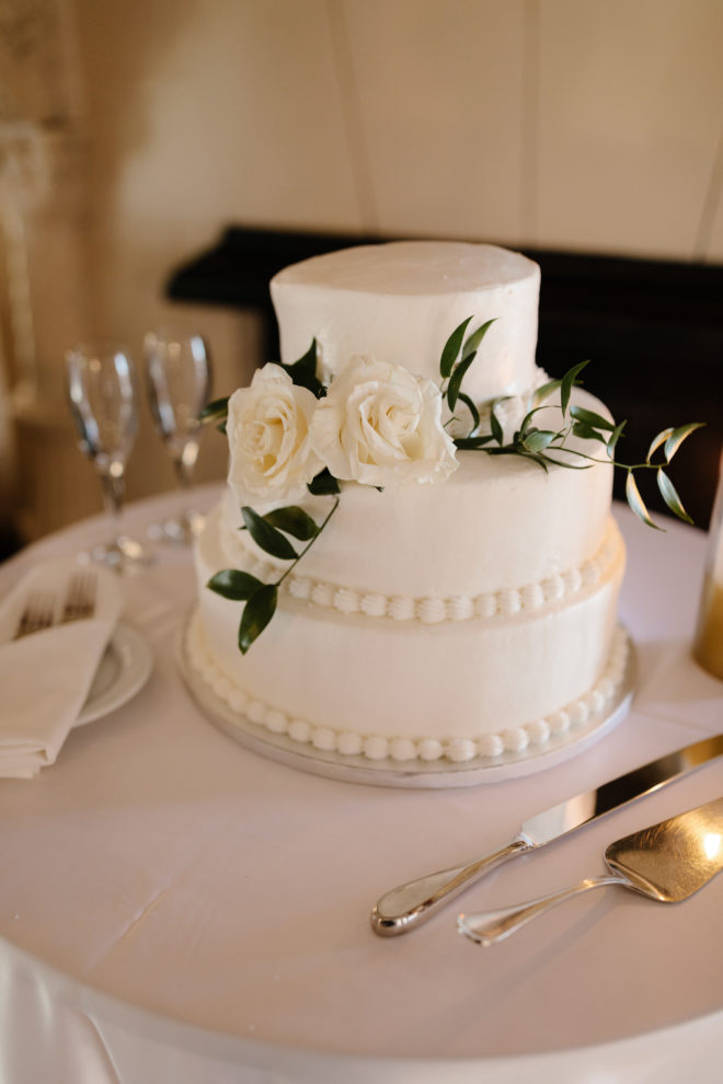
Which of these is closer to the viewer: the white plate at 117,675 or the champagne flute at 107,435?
The white plate
